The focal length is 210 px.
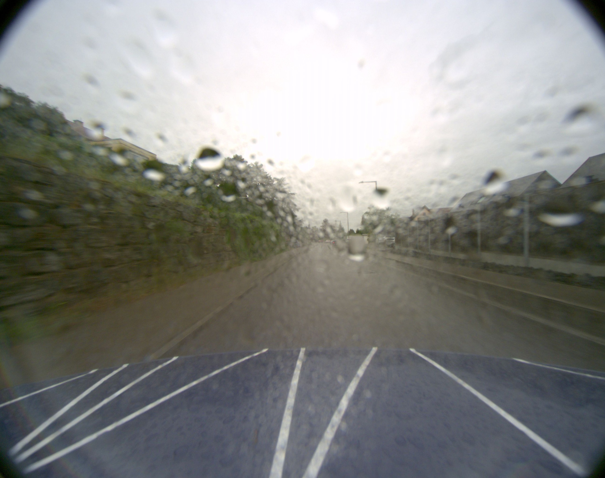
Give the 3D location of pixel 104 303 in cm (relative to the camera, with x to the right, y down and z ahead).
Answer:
(-430, 133, 458)

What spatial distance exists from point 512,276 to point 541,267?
142cm

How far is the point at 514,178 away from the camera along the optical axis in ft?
102

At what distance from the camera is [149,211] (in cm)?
693

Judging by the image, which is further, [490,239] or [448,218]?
[448,218]

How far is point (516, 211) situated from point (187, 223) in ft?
45.3

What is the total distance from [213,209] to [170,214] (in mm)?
5621

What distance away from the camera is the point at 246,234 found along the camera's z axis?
49.5 feet

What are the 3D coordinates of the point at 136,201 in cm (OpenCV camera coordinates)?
(-530, -127, 674)

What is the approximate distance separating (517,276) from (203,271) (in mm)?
11686

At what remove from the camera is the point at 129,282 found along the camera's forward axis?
535 cm

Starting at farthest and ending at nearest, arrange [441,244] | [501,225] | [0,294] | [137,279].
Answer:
1. [441,244]
2. [501,225]
3. [137,279]
4. [0,294]

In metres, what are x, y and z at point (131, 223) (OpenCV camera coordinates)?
(-4.85, -0.51, 5.99)

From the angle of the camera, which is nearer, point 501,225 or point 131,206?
point 131,206

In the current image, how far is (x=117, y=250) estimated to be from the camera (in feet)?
18.5

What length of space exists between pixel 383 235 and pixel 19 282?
40937 millimetres

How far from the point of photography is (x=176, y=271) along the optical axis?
721 cm

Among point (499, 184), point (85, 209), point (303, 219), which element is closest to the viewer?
point (85, 209)

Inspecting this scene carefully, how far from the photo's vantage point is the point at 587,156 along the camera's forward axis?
22.1m

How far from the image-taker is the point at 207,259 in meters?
9.42

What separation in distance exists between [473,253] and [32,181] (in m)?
16.2

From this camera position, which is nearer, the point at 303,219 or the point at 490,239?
the point at 490,239

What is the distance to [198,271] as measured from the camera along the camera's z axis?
28.0ft
